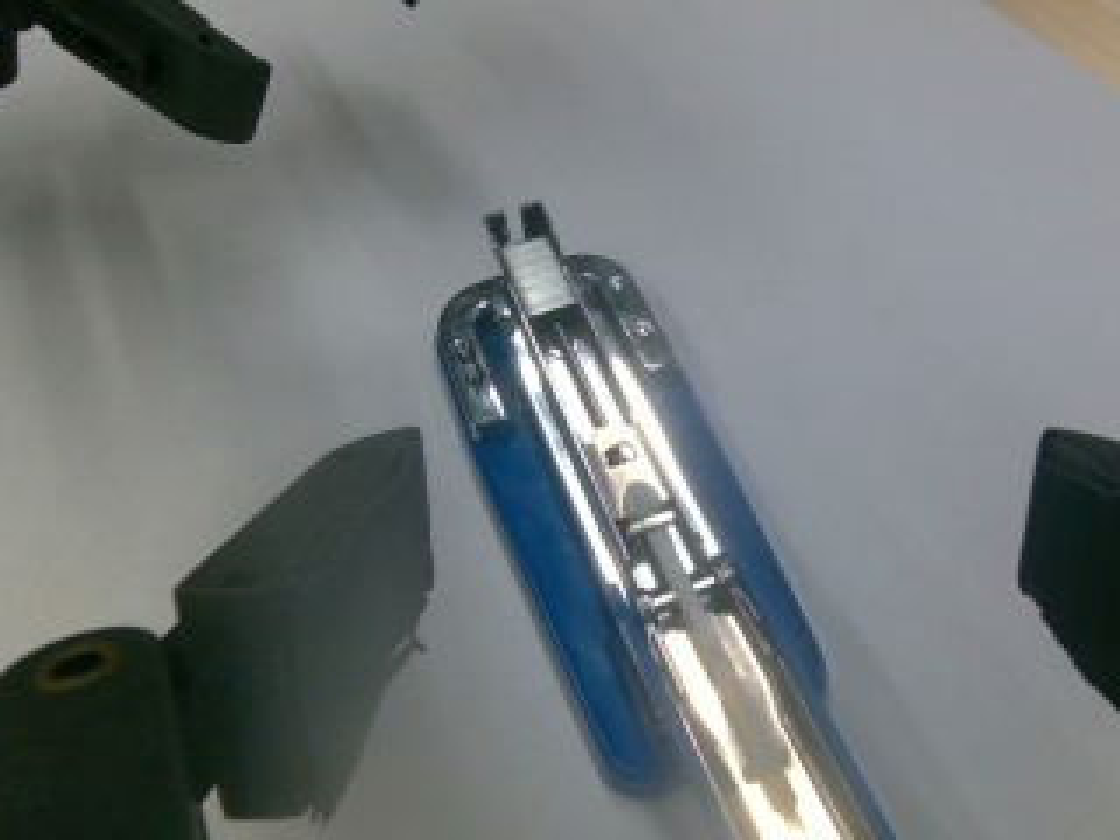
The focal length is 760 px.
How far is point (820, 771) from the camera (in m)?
0.120
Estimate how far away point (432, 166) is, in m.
0.260
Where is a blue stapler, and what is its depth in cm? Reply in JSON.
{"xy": [659, 593], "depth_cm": 13.9}
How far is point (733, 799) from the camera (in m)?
0.119
